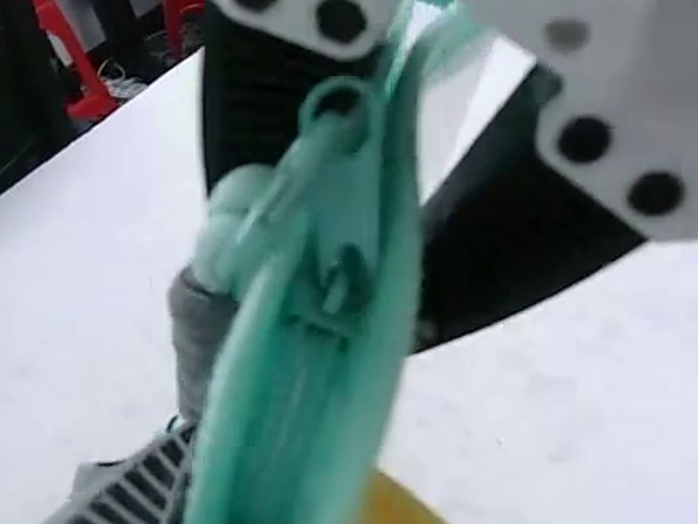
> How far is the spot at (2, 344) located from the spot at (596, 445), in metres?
0.286 m
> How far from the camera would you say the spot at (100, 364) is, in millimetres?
353 mm
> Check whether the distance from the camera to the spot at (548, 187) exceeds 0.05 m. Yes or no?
Yes
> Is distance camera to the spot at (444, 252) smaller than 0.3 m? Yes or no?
Yes
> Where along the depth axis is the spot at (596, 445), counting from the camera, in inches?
11.0 in
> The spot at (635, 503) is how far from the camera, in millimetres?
262 mm
